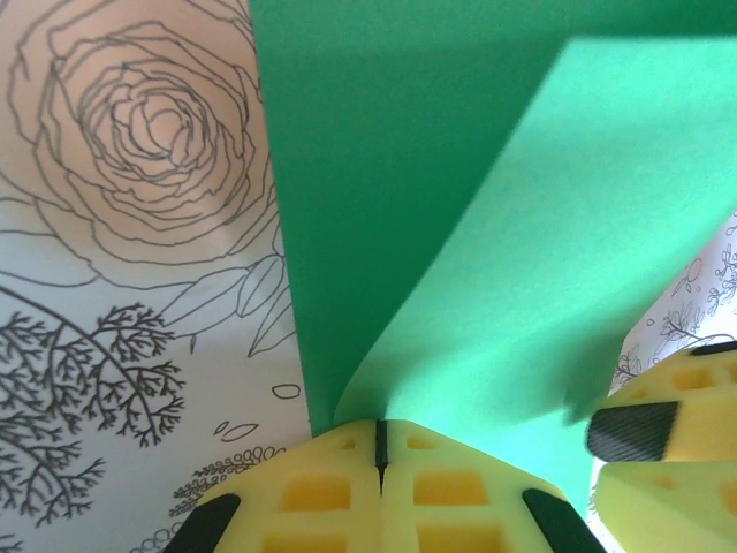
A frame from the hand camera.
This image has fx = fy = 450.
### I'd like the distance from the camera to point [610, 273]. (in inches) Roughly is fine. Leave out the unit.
5

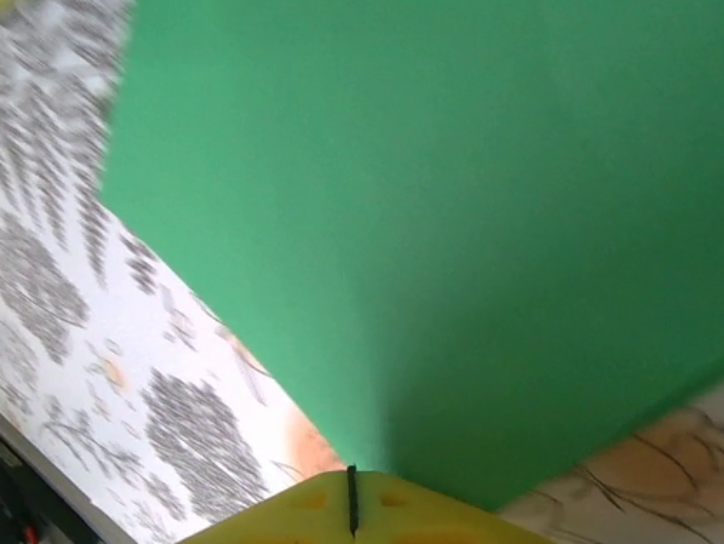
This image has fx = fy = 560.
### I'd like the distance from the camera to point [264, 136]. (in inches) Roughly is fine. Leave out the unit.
3

